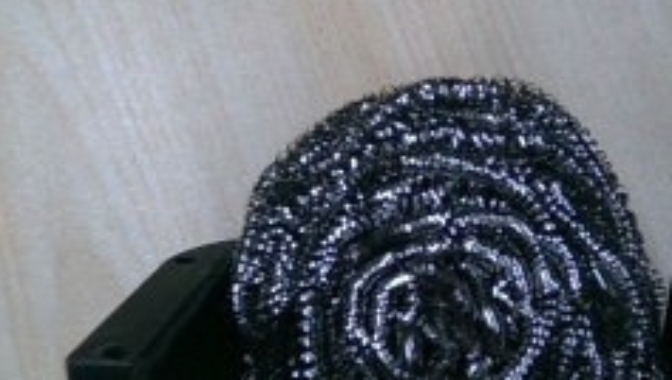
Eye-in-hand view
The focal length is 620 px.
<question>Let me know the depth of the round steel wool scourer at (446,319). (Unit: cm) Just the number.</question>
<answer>7.2</answer>
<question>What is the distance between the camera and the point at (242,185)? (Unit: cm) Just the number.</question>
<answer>11.8</answer>
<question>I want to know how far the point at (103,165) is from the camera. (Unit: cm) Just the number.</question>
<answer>12.2</answer>
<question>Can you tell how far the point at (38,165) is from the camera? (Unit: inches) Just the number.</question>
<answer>4.9</answer>
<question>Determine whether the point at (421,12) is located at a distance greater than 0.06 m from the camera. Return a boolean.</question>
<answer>True</answer>
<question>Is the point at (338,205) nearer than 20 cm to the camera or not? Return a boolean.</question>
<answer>True</answer>
